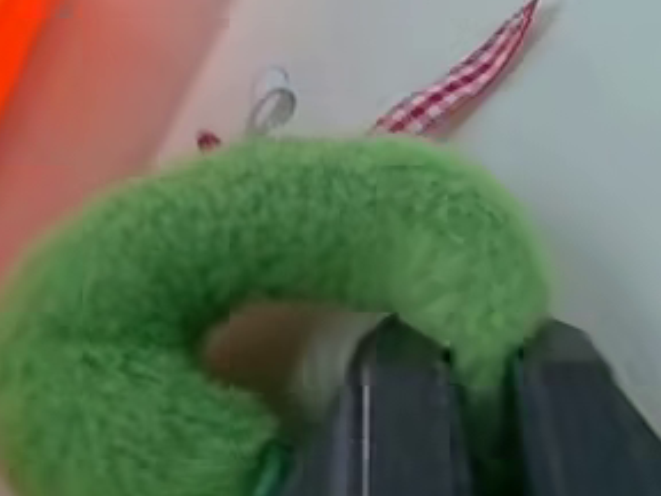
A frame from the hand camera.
How far is pixel (154, 465) away from pixel (613, 79)? Measure in millimeters. No need to be exact. Just the number.
80
Tell me how far into the scene pixel (26, 363) sits, measured from the camera. Measure in millimeters. No need to be exact. Just the number.
86
At what distance from the camera does pixel (613, 79) appear? Measure in millimeters. No need to be exact. Just the number.
122
Give the depth of pixel (154, 465) relative to the camera. Measure in millimeters. No need to be exact. Just the number.
83
delta depth pixel (187, 166) vs pixel (515, 423)? Measure in millimeters. No need to be exact. Just the number.
21
How much is the distance from pixel (5, 455) to pixel (26, 363)? Measure in millimeters. No need to be exact. Just the number.
9
